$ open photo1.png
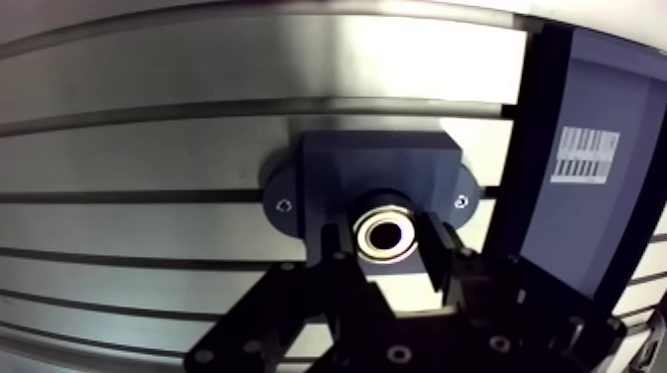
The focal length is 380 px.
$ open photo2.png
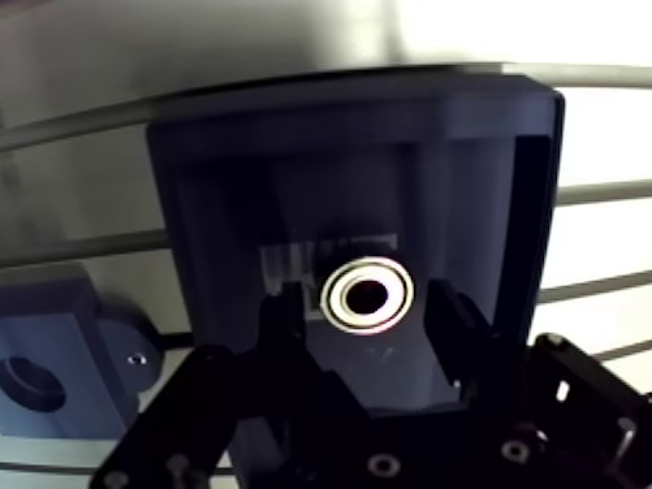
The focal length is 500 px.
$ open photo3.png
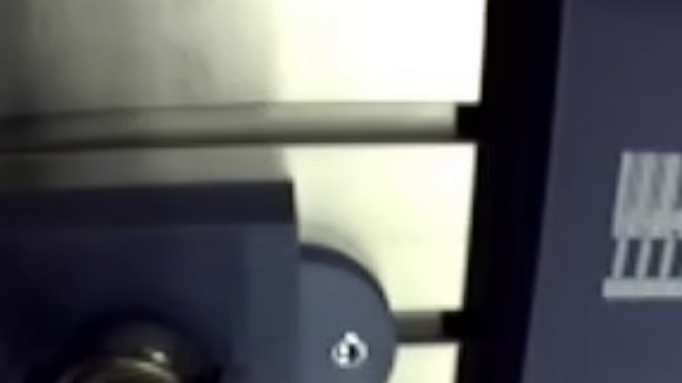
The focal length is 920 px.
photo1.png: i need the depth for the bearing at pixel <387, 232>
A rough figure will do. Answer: approx. 179 mm
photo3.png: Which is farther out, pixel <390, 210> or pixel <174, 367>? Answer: pixel <390, 210>
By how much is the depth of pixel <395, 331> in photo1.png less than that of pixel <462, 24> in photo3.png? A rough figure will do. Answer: 100 mm
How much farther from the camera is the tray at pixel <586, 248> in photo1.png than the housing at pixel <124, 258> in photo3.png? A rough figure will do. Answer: 51 mm
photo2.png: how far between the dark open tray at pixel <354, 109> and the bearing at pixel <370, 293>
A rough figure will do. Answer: approx. 74 mm
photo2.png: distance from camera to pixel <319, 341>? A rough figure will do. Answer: approx. 203 mm
